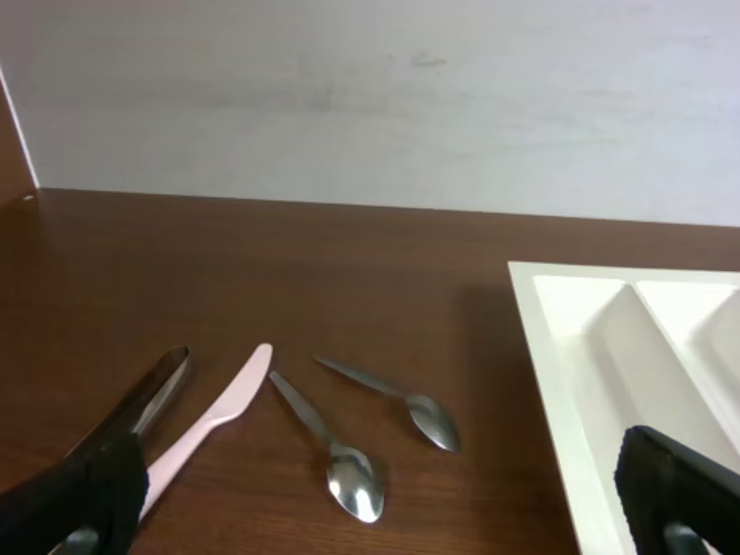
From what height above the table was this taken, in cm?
It's 24.7 cm up.

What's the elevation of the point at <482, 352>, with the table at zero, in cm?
It's 0.0 cm up.

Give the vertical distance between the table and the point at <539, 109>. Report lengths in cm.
Its height is 12.3 cm.

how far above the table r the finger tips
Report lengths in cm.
The tips are 16.9 cm up.

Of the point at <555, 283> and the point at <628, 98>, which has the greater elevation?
It's the point at <628, 98>.

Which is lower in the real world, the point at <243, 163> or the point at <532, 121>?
It's the point at <243, 163>.

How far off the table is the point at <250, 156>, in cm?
It's 5.5 cm up.

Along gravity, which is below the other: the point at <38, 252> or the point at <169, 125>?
The point at <38, 252> is lower.

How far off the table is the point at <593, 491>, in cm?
It's 4.8 cm up.

